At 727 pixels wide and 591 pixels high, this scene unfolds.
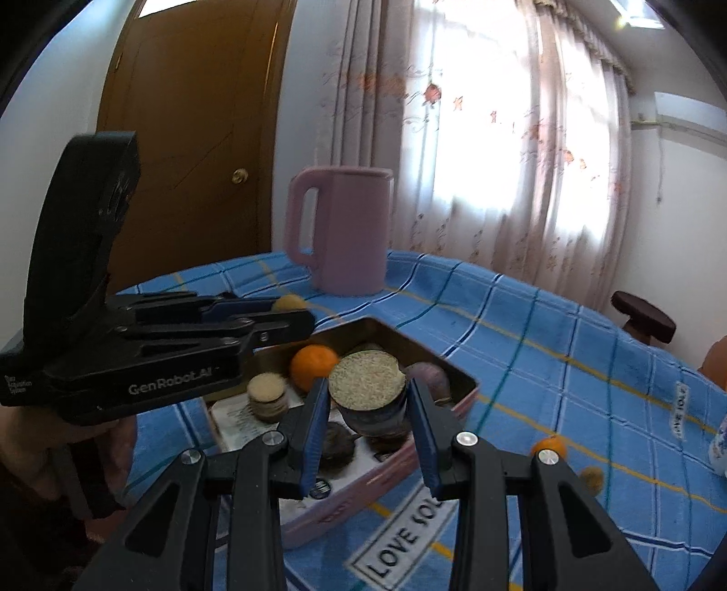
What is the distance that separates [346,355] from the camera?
12.17 inches

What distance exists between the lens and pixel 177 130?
0.670 meters

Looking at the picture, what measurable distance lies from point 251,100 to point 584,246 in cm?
214.4

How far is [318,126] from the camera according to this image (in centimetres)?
79.9

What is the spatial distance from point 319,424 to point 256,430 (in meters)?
0.145

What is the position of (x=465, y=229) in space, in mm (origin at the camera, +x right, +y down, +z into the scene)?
(458, -386, 1197)

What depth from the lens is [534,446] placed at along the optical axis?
188 mm

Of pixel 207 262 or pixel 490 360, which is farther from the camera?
pixel 207 262

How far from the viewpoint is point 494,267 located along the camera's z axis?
1347 millimetres

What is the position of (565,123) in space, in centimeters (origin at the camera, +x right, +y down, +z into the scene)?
(112.5, -107.3, 99.1)

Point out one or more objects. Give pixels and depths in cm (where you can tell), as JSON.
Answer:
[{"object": "tin", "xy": [464, 380], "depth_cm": 22.7}, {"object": "brown fruit", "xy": [591, 478]}]

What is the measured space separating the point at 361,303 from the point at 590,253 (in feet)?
6.463

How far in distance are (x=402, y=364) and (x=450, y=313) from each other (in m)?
0.175

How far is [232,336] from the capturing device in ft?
0.363

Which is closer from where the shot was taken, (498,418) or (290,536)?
(290,536)

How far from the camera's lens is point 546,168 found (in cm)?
111.5

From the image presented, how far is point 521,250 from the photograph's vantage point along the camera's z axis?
4.079ft

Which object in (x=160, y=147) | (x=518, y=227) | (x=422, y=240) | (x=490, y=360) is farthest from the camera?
(x=518, y=227)
